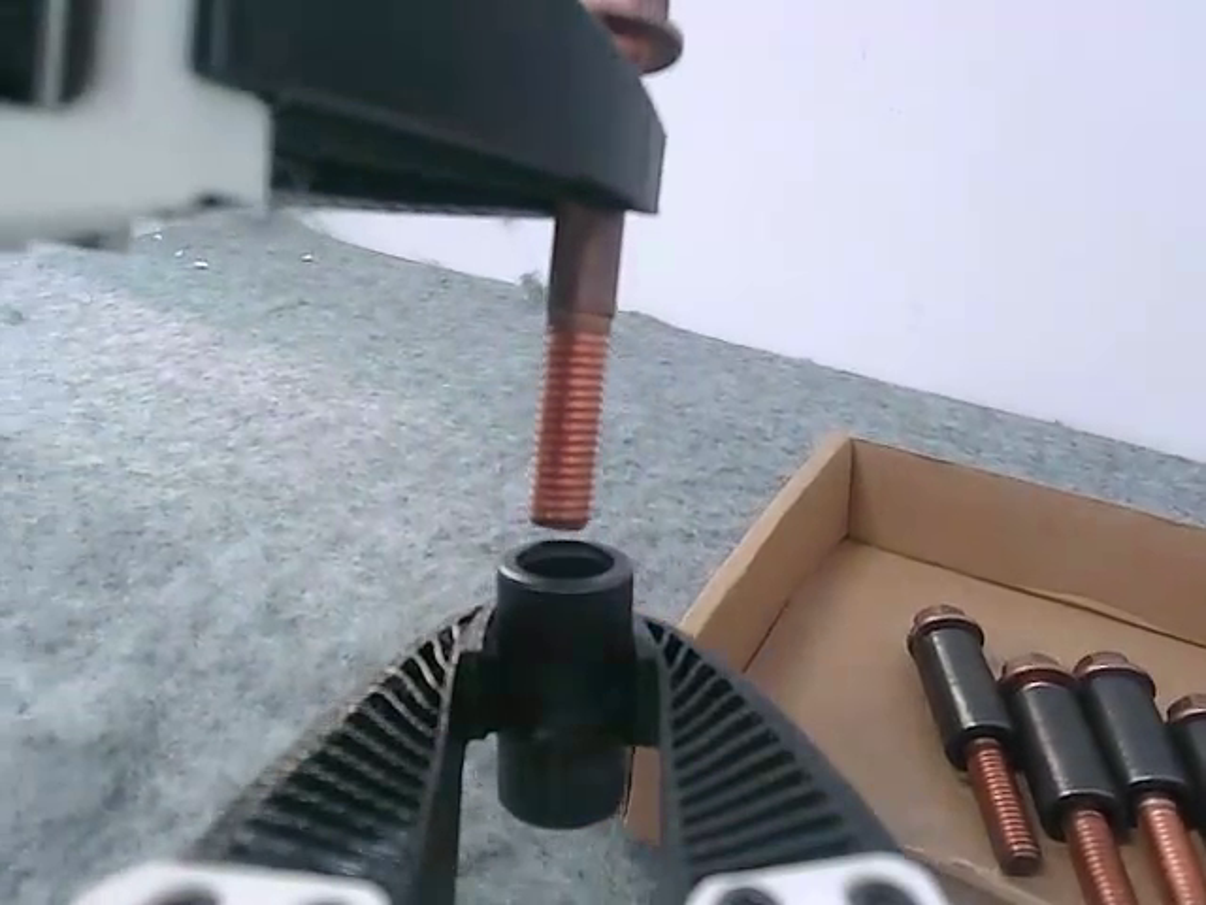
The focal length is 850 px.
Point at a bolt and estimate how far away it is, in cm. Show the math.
Pixel: (969, 711)
Endpoints: (947, 752), (1013, 730)
Apparent size = √((1013 - 947)² + (752 - 730)²) = 70 px
Physical size ≈ 1.6 cm
Distance from the camera = focal length · physical size / apparent size = 850 · 1.6 / 70 = 19.4 cm
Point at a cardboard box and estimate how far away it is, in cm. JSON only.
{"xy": [880, 532], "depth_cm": 29.9}
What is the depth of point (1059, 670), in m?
0.219
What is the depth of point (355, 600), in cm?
26.4
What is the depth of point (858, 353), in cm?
45.6
